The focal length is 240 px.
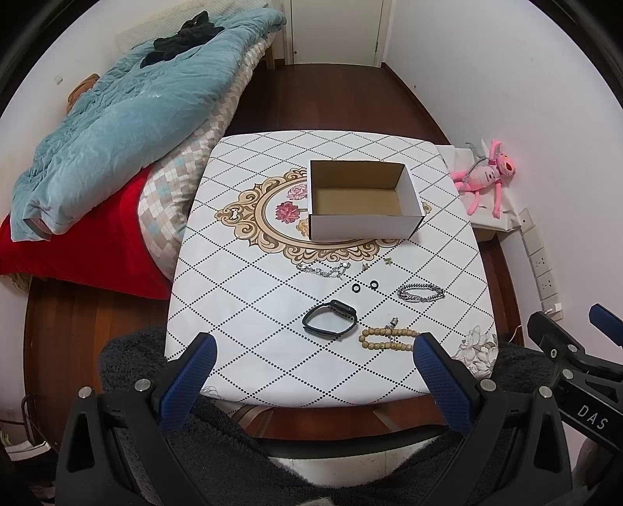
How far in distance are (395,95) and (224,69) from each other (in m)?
1.48

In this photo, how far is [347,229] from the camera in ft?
1.20

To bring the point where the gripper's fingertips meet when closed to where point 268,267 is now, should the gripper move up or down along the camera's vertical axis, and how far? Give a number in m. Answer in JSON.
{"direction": "up", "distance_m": 0.030}

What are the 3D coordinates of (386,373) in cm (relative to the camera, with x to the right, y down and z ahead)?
(10.5, 15.7, 30.9)

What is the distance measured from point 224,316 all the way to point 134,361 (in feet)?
0.53

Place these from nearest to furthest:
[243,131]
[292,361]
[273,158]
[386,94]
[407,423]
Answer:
1. [292,361]
2. [273,158]
3. [407,423]
4. [243,131]
5. [386,94]

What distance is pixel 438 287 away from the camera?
1.180ft

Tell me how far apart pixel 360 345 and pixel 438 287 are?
16.3cm

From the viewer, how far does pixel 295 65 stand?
1.68 metres

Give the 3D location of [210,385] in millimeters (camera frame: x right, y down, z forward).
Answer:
(-151, 177, 295)

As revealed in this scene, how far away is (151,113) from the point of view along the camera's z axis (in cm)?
36.1

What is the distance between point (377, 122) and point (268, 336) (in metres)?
1.42

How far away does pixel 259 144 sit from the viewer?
0.50 metres

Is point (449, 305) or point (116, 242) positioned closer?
point (449, 305)

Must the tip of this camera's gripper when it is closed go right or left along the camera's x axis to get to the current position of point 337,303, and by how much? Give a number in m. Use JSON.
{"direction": "right", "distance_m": 0.035}

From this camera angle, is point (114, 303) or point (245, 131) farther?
point (245, 131)

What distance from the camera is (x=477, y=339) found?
32.3 cm

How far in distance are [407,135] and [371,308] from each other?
130.6 centimetres

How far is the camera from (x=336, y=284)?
364 mm

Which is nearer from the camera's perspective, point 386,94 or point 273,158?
point 273,158

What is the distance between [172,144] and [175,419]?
1.894 ft

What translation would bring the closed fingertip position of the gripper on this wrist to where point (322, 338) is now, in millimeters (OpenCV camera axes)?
(13, 70, 200)

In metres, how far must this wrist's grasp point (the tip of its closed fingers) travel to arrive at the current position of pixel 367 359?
0.23

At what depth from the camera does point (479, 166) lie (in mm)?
746

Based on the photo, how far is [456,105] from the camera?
0.91 m

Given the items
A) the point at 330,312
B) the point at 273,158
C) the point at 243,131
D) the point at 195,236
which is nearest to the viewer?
the point at 330,312

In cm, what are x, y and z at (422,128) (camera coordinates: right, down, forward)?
(71.3, -88.9, 126.0)
